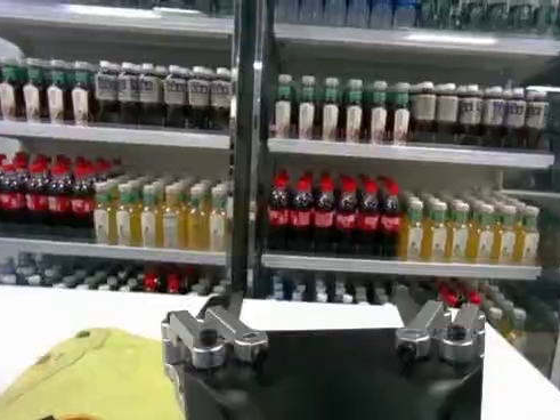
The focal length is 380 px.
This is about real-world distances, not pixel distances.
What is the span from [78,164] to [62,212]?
18.3cm

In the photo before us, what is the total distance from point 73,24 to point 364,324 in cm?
127.0

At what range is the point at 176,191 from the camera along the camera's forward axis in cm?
122.4

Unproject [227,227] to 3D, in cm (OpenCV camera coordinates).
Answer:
(-14.8, 5.1, 110.3)

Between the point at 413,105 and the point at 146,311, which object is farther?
the point at 413,105

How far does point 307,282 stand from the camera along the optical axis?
1374 millimetres

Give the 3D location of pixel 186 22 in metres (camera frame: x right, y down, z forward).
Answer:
(-0.286, -0.579, 1.199)

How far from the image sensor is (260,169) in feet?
3.640

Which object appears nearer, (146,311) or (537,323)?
(146,311)

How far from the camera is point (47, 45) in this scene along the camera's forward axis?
1486mm

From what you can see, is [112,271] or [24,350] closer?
[24,350]

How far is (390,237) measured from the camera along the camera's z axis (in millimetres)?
1185

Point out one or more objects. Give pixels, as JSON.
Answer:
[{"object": "T-shirt", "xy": [67, 378]}]

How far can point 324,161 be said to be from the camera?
4.690 feet

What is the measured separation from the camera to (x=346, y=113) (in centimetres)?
117.9

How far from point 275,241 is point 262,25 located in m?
0.624

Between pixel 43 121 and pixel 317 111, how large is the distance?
867mm

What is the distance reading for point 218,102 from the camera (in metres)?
1.210
